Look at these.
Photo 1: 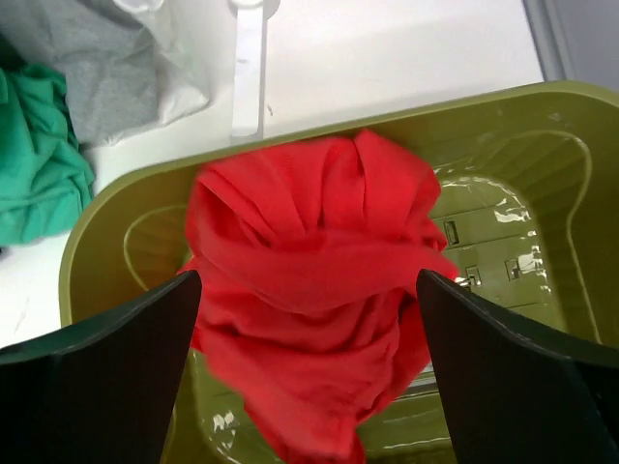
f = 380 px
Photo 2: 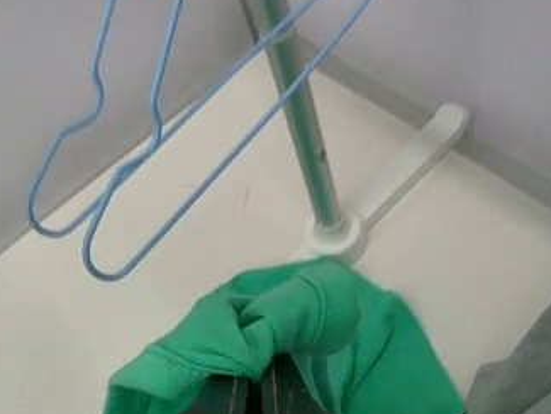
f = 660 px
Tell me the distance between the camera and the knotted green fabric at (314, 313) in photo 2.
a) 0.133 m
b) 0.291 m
a) 0.133 m
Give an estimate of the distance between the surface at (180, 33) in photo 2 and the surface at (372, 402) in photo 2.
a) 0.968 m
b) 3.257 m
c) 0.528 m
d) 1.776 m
c) 0.528 m
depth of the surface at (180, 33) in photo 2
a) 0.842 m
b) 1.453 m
a) 0.842 m
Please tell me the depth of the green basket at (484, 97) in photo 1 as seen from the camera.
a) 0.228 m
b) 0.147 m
a) 0.228 m
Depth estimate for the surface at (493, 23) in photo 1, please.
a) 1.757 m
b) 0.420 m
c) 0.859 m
b) 0.420 m
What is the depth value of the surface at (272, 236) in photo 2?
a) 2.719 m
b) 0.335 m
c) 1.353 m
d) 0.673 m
d) 0.673 m
